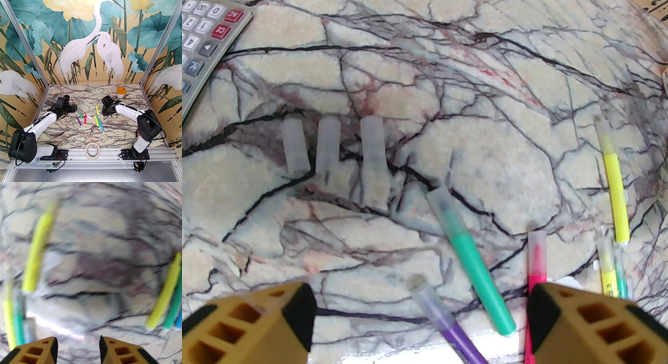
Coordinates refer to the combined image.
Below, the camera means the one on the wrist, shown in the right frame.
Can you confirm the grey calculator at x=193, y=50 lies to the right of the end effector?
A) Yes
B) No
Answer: B
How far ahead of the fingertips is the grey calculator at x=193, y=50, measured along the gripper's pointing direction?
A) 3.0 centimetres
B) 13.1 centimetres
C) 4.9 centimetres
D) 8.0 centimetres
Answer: B
